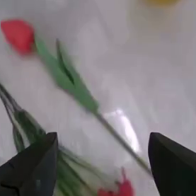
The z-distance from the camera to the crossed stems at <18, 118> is 26.3 centimeters.
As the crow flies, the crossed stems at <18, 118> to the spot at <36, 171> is 20.9 centimeters.
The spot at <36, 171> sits 6.8 centimeters from the camera.
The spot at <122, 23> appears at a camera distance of 30.6 centimeters.
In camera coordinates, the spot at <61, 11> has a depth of 30.8 centimeters.
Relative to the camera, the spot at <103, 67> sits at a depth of 28.7 centimeters.
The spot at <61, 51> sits 28.5 centimeters from the camera.
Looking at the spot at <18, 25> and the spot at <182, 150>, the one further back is the spot at <18, 25>.
